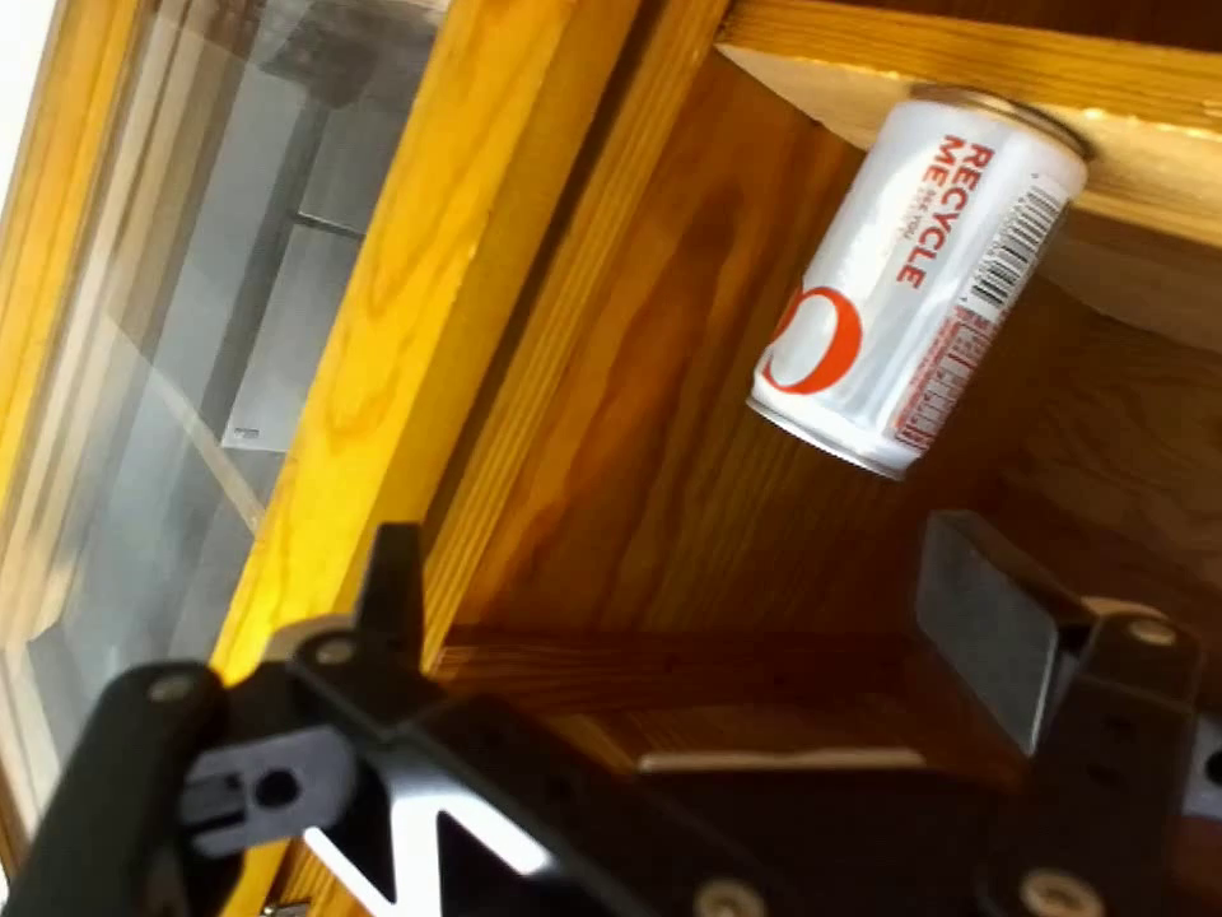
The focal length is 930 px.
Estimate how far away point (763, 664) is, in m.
0.599
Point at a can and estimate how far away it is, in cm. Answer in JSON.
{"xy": [973, 173], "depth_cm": 26.8}
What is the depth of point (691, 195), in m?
0.378
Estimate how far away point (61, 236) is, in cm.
63.2
